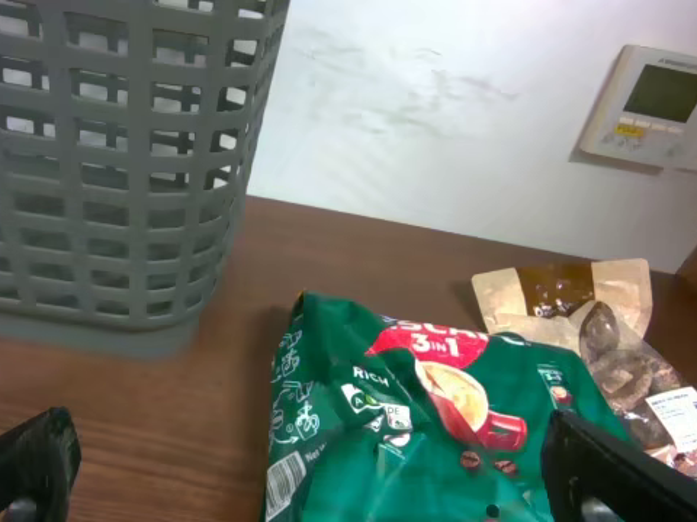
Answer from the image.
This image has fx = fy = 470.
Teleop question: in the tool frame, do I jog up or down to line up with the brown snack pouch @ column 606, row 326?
To aim directly at the brown snack pouch @ column 606, row 326, the end effector must shift, in its own frame, down.

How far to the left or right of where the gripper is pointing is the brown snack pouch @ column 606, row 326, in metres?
For the brown snack pouch @ column 606, row 326: 0.257 metres to the right.

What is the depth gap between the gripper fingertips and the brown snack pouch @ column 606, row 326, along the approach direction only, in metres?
Still 0.279 metres.

